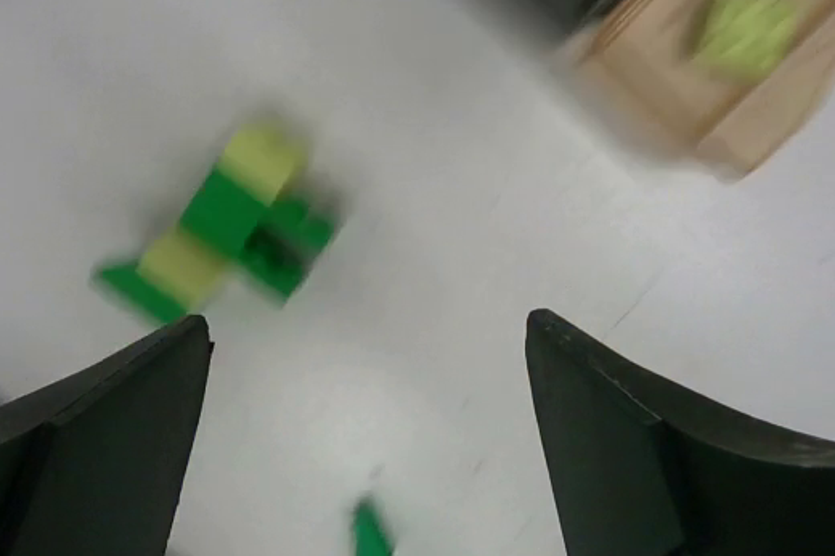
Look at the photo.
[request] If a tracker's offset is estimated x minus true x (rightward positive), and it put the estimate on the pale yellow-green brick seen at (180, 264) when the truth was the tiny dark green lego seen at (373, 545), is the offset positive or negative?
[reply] Negative.
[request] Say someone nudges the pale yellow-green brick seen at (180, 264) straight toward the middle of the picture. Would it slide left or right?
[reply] Right.
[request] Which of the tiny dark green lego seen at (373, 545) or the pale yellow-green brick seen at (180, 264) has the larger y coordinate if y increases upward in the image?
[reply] The pale yellow-green brick.
